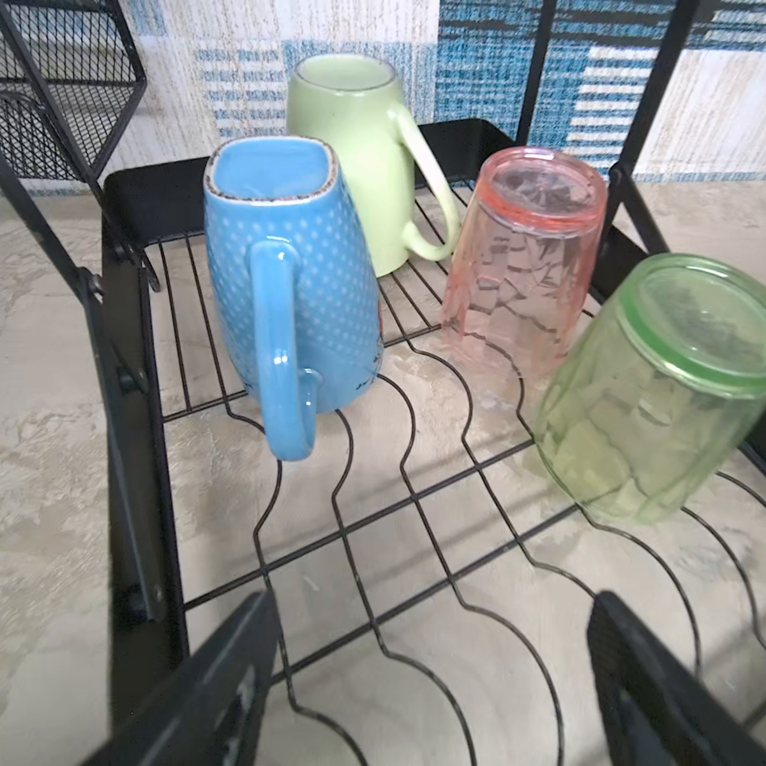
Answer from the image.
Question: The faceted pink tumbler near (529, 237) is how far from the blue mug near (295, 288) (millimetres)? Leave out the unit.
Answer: 101

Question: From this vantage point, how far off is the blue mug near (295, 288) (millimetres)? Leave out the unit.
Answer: 160

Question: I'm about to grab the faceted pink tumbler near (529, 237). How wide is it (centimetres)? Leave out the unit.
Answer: 6.9

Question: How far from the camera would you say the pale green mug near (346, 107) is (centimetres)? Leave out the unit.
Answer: 21.7

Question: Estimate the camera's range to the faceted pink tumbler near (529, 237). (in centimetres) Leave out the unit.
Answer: 18.9

